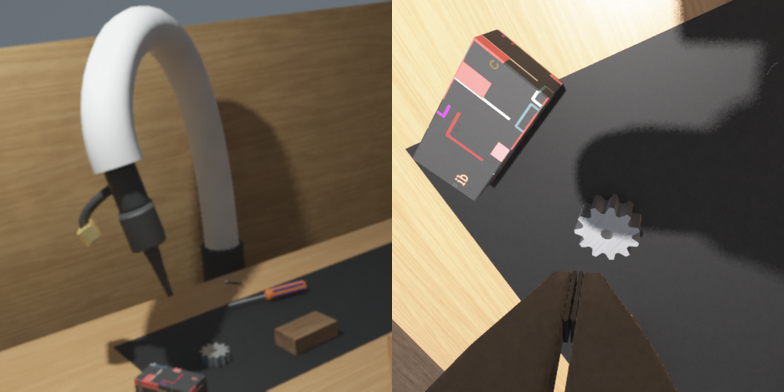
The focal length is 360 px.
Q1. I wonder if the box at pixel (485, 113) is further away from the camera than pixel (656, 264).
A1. no

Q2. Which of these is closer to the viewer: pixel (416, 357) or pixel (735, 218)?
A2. pixel (735, 218)

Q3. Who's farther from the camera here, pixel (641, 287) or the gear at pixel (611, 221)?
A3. pixel (641, 287)

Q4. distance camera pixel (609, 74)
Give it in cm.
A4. 20

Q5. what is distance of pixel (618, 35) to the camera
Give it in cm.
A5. 19

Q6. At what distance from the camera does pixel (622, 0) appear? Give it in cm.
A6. 18

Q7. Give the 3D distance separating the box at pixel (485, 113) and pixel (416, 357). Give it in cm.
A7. 210

